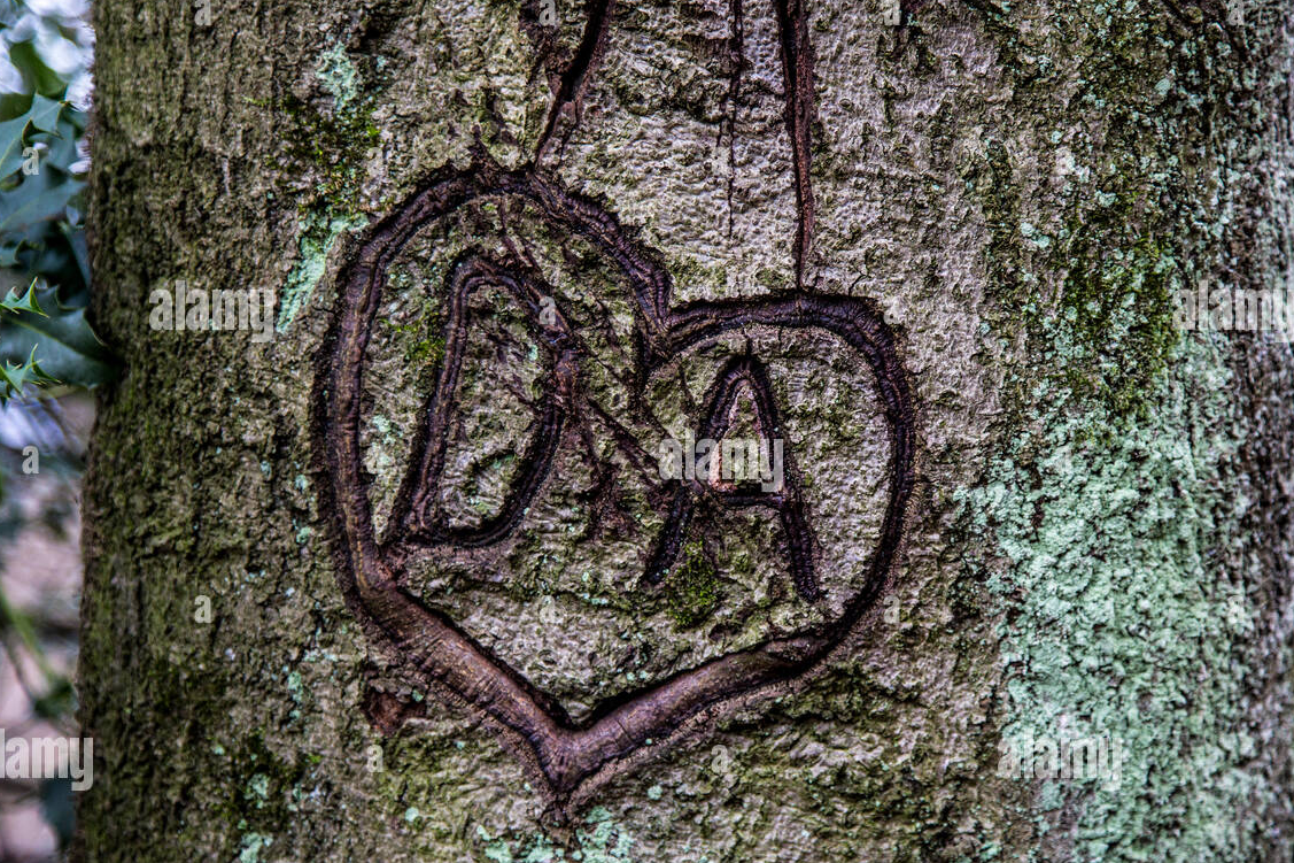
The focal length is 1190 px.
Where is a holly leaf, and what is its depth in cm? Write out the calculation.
Location: (57, 343)
Edge pixels: (5, 313), (114, 376)
Size in the image = √((114 - 5)² + (376 - 313)²) = 126 px
Physical size ≈ 4.3 cm
Depth = focal length × physical size / size in the image = 1190 × 4.3 / 126 = 40.6 cm
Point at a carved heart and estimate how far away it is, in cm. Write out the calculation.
Location: (450, 542)
Edge pixels: (382, 220), (741, 704)
Size in the image = √((741 - 382)² + (704 - 220)²) = 603 px
Physical size ≈ 19.1 cm
Depth = focal length × physical size / size in the image = 1190 × 19.1 / 603 = 37.7 cm
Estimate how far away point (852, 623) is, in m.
0.38
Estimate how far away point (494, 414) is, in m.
0.38
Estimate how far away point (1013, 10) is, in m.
0.37
